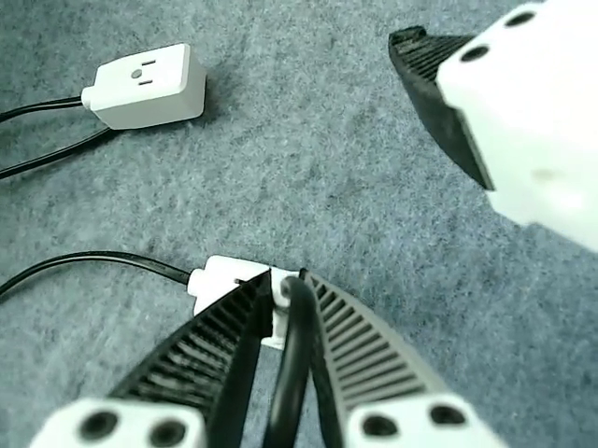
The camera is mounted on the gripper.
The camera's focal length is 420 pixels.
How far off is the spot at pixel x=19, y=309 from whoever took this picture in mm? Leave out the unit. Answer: 207
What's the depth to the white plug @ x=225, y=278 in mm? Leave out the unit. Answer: 165
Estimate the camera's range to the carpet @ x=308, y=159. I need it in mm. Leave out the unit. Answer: 190
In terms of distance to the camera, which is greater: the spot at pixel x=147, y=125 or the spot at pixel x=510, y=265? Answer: spot at pixel x=147, y=125
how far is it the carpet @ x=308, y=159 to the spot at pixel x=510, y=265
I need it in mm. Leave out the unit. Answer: 94
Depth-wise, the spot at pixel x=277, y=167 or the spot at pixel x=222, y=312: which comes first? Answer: spot at pixel x=222, y=312
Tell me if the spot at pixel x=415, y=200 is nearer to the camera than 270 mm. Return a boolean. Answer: true
